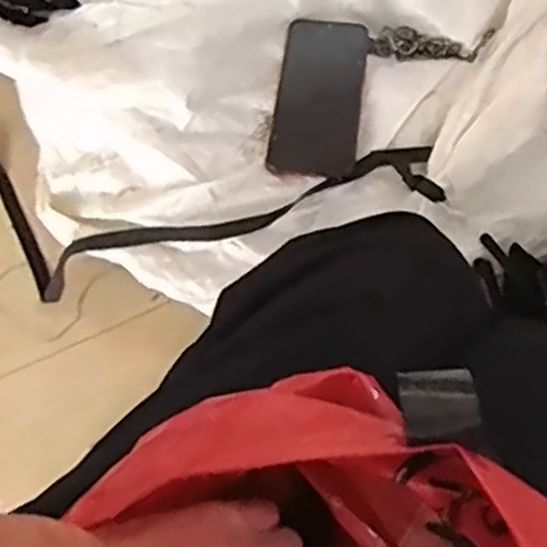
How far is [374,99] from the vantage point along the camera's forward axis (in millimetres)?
682

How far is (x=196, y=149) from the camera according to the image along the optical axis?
69.0 cm

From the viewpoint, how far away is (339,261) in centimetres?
42.4

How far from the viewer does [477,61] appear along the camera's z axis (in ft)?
2.085

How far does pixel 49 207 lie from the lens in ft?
2.476

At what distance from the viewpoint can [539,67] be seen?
0.603 metres

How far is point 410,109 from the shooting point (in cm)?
67.3

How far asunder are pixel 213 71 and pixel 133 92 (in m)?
0.069

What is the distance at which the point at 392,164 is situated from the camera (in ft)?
2.182

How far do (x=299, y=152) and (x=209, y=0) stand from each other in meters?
0.194

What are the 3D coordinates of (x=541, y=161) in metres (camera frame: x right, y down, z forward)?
(0.242, -0.099, 0.666)

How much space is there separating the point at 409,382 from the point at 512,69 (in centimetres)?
42.2

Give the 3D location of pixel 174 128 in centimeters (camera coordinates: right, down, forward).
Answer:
(-8.6, -13.1, 70.0)

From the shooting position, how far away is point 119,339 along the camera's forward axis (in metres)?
0.828

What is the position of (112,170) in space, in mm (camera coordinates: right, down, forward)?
(-144, -97, 737)
